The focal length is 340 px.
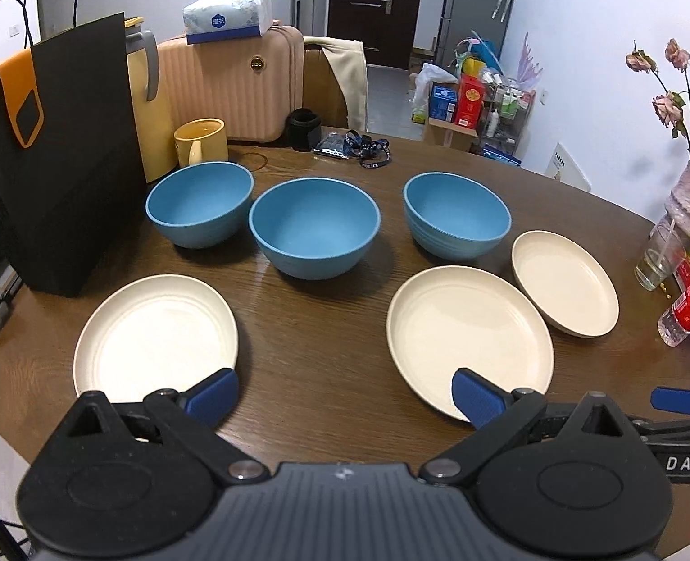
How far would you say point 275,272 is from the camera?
1.365 feet

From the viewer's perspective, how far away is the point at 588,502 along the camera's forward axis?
1.52 inches

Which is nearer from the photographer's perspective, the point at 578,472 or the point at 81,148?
the point at 578,472

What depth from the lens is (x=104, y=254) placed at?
417 millimetres

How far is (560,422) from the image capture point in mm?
78

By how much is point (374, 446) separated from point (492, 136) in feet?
7.200

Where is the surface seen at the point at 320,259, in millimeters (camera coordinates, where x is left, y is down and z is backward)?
(24, -21, -335)

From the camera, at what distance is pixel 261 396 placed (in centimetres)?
30.9

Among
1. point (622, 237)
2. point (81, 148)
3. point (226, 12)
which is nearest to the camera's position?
point (81, 148)

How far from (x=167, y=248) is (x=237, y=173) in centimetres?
14.6

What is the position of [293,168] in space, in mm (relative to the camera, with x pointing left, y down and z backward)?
(92, -202, -582)

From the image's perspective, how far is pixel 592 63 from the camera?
0.953 metres

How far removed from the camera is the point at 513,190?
1.987 feet

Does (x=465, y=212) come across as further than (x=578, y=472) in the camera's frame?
Yes

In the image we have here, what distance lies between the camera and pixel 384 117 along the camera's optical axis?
9.072 feet

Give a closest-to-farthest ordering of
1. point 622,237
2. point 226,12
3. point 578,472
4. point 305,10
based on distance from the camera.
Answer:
point 578,472 → point 226,12 → point 622,237 → point 305,10

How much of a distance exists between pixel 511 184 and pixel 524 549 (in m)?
0.710

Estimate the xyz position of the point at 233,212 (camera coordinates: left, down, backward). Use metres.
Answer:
(0.133, -0.081, -0.381)

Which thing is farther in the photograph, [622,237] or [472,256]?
[622,237]

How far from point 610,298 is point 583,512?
51.5 cm

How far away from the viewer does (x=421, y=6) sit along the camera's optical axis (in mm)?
3308

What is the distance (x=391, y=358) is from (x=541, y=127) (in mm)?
1863

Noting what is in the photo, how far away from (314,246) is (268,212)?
0.244 ft
